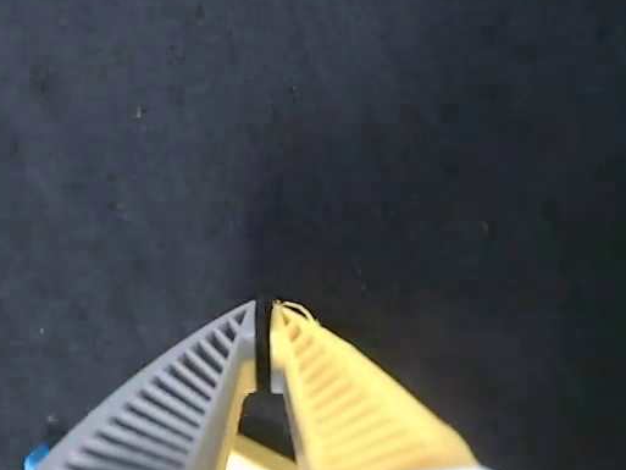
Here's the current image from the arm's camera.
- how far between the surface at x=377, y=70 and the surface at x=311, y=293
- approximately 0.044 m
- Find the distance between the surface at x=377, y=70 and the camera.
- approximately 0.101 m
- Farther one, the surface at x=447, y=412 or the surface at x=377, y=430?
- the surface at x=447, y=412
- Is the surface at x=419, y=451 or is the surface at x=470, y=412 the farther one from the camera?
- the surface at x=470, y=412
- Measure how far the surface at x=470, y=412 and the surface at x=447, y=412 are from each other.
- approximately 0.005 m
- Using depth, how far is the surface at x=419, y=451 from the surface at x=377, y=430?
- approximately 0.007 m
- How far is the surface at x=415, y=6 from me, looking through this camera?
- approximately 0.098 m
